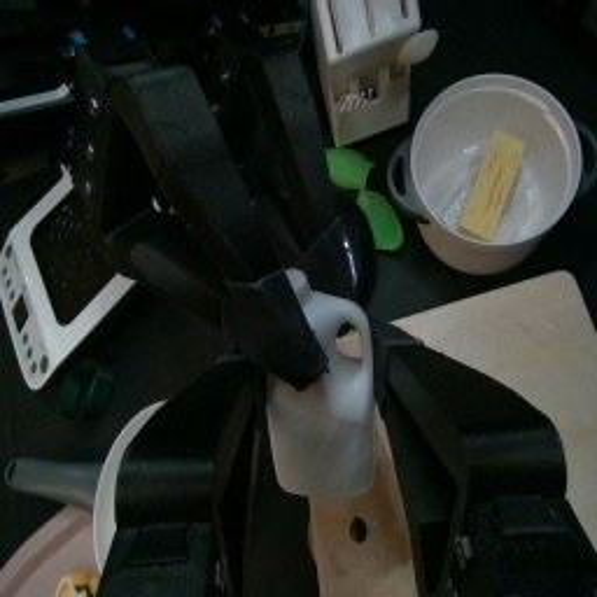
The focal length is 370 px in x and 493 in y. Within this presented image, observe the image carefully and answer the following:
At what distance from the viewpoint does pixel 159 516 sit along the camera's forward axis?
7.0cm

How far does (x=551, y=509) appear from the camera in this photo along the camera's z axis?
0.07m

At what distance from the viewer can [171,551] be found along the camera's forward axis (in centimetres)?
6.7

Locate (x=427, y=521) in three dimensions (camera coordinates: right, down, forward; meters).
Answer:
(0.036, 0.047, 0.101)

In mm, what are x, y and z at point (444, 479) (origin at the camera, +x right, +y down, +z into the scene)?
(42, 40, 107)

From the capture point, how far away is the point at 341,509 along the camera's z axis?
0.571 ft

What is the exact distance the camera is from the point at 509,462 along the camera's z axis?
71 mm

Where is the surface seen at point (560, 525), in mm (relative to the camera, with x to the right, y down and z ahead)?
(49, 32, 68)

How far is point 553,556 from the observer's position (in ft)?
0.21

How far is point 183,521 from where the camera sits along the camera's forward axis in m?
0.07

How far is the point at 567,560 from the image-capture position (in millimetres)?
64

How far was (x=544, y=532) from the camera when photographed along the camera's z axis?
6.7 cm
